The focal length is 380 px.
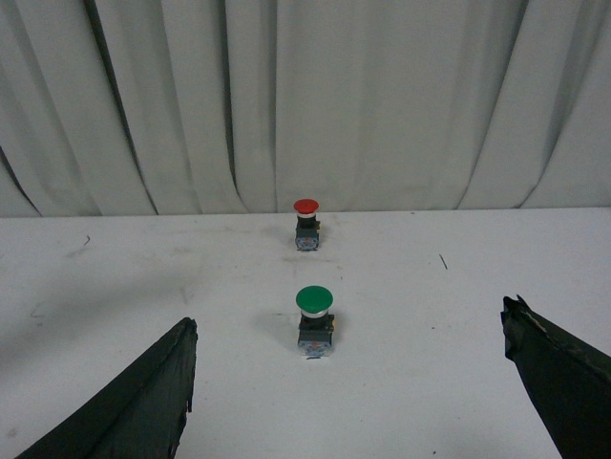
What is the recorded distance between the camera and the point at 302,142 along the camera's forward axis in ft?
2.030

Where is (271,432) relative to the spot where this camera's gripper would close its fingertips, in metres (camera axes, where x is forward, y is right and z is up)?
(0.247, -0.039, -0.160)

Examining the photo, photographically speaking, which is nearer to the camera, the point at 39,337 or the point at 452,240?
the point at 39,337

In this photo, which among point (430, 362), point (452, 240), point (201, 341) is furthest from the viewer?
point (452, 240)

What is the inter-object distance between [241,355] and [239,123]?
352mm

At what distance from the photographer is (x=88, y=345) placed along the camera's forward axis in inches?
17.54

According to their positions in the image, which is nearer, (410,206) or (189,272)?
(189,272)

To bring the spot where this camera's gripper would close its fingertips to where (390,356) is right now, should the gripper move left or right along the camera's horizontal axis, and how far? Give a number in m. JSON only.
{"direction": "right", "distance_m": 0.086}

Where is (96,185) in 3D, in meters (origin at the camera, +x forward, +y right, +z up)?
(0.676, -0.374, 0.088)

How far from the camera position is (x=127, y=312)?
0.494 m

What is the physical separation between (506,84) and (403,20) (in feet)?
0.596

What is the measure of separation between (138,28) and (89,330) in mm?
411

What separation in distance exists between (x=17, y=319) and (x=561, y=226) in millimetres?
835

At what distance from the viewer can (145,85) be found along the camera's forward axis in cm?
56.7

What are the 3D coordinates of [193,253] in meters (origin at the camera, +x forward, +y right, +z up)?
(0.607, -0.180, -0.031)

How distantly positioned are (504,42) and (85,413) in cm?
65.2

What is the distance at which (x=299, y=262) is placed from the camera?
22.69 inches

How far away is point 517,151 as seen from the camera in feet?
2.026

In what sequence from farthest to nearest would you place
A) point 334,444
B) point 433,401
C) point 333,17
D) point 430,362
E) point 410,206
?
1. point 410,206
2. point 333,17
3. point 430,362
4. point 433,401
5. point 334,444

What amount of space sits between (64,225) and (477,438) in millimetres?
734

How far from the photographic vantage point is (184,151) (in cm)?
63.3

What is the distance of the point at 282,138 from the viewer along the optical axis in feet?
2.004

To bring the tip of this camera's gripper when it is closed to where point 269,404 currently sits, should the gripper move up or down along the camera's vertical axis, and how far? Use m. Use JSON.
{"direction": "down", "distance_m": 0.145}

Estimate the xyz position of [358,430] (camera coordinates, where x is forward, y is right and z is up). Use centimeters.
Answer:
(34.6, 4.8, -18.0)

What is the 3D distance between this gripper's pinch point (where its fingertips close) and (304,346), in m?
0.325

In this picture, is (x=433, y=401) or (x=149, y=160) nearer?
(x=433, y=401)

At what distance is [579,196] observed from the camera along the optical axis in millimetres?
675
